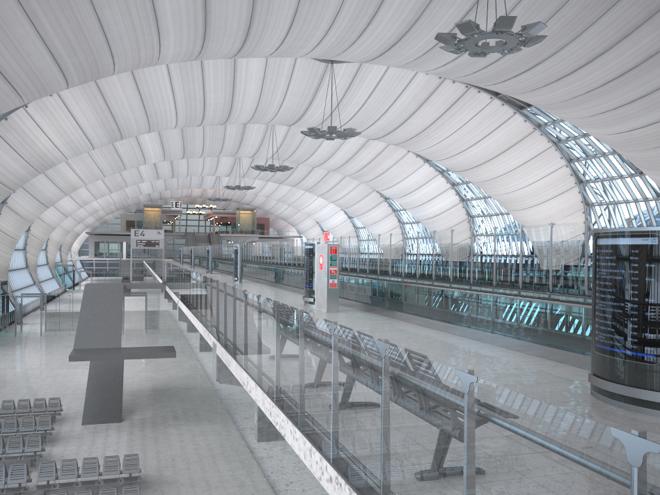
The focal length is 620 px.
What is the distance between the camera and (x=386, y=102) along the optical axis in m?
45.8

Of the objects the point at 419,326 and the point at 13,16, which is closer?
the point at 419,326

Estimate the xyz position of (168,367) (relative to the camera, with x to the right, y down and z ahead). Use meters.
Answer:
(-9.10, 6.73, 34.54)

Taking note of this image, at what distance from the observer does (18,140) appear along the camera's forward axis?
3889 centimetres

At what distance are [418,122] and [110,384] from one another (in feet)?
103

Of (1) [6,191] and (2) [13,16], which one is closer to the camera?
(2) [13,16]

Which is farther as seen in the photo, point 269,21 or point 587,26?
point 587,26

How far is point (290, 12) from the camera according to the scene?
1053 inches

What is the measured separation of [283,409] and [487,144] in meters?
46.2

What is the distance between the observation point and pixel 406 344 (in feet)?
35.1

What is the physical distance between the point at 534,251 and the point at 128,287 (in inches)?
820

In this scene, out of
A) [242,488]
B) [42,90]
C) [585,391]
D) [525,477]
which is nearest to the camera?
[525,477]

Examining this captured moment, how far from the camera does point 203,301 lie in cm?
1311

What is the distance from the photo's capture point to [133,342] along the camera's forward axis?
43457 mm

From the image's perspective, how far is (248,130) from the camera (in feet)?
198

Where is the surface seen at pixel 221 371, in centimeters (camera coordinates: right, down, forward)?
(-197, 224, 1114)

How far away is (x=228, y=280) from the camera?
110ft

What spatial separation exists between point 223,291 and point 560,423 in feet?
27.7

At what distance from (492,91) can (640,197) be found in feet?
45.2

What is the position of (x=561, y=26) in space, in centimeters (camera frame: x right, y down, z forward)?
(1081, -1034, 2906)

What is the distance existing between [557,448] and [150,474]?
58.8 feet

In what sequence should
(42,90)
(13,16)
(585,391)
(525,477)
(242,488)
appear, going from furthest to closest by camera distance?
1. (42,90)
2. (13,16)
3. (242,488)
4. (585,391)
5. (525,477)

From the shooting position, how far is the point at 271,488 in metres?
17.0
